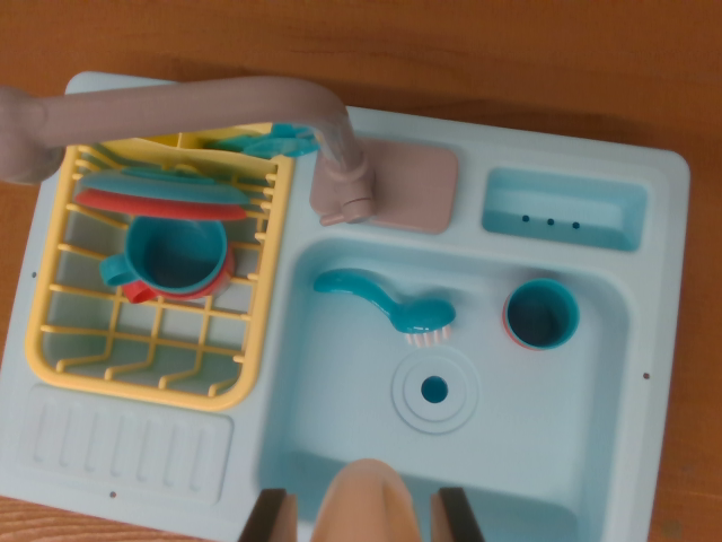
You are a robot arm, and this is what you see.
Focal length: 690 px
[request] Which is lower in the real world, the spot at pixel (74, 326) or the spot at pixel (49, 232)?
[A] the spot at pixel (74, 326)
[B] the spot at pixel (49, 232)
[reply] A
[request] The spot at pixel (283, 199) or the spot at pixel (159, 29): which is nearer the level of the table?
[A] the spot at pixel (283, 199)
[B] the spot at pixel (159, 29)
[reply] B
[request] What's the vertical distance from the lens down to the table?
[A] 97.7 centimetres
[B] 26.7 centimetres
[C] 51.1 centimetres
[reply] C
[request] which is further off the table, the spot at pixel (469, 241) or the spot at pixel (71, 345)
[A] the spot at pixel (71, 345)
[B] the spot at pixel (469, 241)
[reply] B
